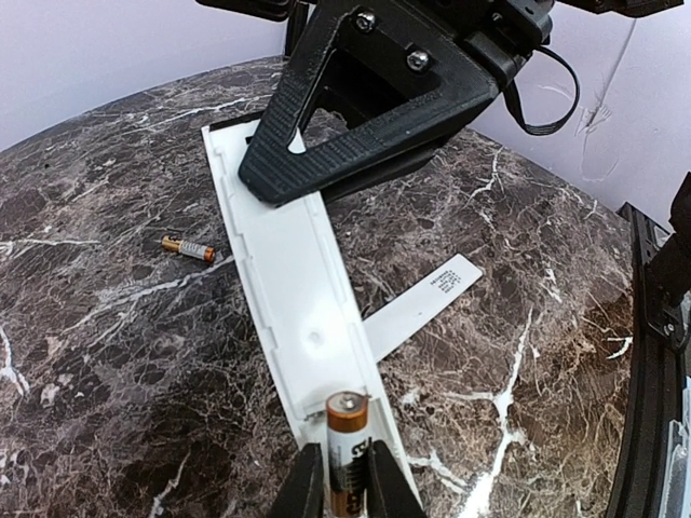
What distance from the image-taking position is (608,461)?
18.9 centimetres

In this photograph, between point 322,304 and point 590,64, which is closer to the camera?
point 322,304

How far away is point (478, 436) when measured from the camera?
0.200 meters

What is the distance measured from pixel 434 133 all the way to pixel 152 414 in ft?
0.648

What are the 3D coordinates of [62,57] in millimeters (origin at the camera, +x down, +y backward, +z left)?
(-281, -361, 380)

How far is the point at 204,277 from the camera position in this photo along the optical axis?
25.4cm

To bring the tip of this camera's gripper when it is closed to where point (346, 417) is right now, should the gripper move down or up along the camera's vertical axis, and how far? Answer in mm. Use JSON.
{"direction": "up", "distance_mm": 18}

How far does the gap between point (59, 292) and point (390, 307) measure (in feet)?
0.801

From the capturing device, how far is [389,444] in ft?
0.327

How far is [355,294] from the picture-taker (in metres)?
0.266

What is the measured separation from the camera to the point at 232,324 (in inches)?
9.14

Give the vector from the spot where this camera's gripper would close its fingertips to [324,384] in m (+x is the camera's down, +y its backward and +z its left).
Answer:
(-0.020, -0.006, 0.006)

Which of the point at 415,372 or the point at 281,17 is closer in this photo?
the point at 281,17

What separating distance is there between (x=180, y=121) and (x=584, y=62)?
0.593 m

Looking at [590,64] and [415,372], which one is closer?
[415,372]

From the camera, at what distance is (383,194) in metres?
0.360

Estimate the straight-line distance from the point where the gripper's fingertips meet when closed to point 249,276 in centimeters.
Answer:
5.6

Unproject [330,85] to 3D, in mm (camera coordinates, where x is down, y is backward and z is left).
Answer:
(-70, -138, 2)

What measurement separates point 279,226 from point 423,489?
16.7 cm

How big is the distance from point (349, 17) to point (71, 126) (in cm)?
46.2

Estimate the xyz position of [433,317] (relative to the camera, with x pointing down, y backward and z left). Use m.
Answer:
(0.042, -0.261, -0.070)

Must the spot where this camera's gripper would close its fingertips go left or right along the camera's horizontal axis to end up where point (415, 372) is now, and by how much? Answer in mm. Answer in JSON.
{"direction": "right", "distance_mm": 48}

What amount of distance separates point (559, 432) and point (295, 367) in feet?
0.712

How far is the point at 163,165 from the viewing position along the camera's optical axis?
341mm

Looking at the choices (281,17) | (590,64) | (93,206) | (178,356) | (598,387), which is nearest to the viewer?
(281,17)

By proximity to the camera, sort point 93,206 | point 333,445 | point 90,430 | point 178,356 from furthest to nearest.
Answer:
1. point 93,206
2. point 178,356
3. point 90,430
4. point 333,445

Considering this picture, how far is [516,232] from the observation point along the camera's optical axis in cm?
35.7
